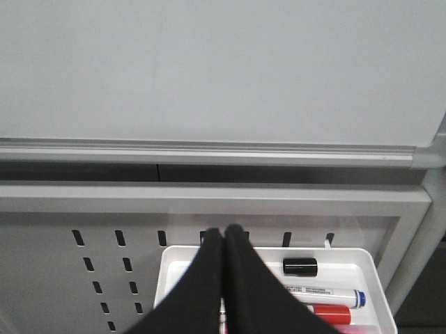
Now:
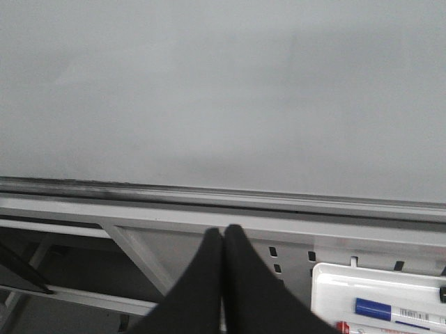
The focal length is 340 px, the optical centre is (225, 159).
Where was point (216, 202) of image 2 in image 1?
[45, 158]
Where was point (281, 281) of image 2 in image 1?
[134, 284]
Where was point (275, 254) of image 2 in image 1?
[123, 242]
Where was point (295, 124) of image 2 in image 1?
[123, 41]
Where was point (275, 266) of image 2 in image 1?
[125, 262]
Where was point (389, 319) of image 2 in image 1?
hidden
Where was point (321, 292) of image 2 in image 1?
[171, 275]
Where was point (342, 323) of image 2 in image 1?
hidden
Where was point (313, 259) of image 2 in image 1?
[164, 242]
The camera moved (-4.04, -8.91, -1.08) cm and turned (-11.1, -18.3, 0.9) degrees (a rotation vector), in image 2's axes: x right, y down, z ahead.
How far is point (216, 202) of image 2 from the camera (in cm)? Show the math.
Same point in image 1: (45, 158)
Lens distortion: small
With the camera's turn undone = (45, 158) rotated by (11.1, 18.3, -0.9) degrees = (165, 96)
Shift in y = 96 - 202 = -106 px
Pixels from centre = 96 - 159 = -63 px
Depth = (focal length × move down - pixels from centre × move ahead) / shift = (340 × (-8.91) - (-63) × (-1.08)) / (-106) = (-3029.4 - 68.04) / (-106) = -3097.44 / (-106) = 29.2 cm
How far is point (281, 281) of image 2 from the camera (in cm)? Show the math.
Same point in image 1: (134, 284)
Lens distortion: small
With the camera's turn undone = (134, 284) rotated by (11.1, 18.3, -0.9) degrees = (248, 211)
Shift in y = 211 - 281 = -70 px
Pixels from centre = 211 - 159 = 52 px
Depth = (focal length × move down - pixels from centre × move ahead) / shift = (340 × (-8.91) - 52 × (-1.08)) / (-70) = (-3029.4 - (-56.16)) / (-70) = -2973.24 / (-70) = 42.5 cm
